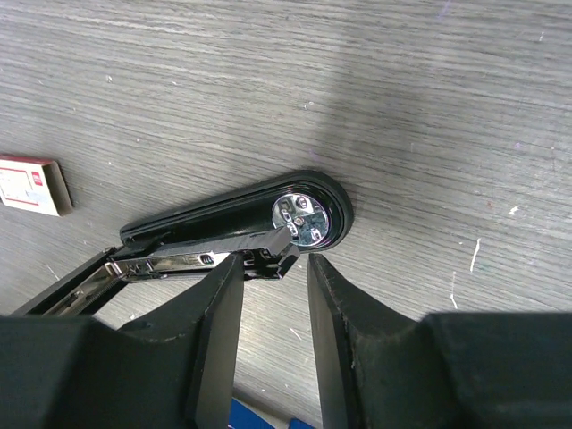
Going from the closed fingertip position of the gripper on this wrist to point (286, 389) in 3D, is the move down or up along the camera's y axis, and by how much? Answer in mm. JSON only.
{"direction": "down", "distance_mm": 102}

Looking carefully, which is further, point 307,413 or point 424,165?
point 307,413

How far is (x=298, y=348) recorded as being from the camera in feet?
0.728

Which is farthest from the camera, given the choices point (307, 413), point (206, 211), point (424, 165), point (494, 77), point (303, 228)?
point (307, 413)

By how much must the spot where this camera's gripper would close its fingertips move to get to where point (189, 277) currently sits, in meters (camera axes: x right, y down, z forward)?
(-0.046, 0.013, 0.034)

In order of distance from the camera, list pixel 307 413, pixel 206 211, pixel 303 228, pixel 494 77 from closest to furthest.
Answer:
pixel 494 77 → pixel 303 228 → pixel 206 211 → pixel 307 413

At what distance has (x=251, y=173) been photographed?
0.594 ft

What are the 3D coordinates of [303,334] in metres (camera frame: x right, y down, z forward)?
(0.014, 0.071, 0.215)

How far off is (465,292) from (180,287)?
0.586ft

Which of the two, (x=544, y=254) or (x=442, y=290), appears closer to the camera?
(x=544, y=254)

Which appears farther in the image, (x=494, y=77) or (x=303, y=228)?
(x=303, y=228)

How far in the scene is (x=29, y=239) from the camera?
307mm

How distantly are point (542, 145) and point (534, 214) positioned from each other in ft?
0.088

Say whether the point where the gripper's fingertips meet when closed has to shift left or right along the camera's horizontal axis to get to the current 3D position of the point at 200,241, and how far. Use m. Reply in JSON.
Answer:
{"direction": "left", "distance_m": 0.040}

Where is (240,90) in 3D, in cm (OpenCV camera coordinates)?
(-1.9, -6.0, 16.4)

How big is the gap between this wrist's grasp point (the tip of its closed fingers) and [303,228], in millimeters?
24

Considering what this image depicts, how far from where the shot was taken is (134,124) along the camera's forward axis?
0.655 ft

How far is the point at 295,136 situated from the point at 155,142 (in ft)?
0.282

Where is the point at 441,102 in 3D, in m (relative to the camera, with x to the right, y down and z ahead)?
(0.061, -0.044, 0.132)

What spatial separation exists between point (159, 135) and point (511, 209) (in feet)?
0.573

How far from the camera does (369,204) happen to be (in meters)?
0.161

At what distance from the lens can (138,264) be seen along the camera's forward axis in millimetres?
195

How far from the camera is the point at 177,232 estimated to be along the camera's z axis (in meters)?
0.211

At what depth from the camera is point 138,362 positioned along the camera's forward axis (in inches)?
1.87

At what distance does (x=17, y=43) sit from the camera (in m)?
0.211

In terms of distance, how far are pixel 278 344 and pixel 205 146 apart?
5.25 inches

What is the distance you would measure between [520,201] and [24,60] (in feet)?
0.917
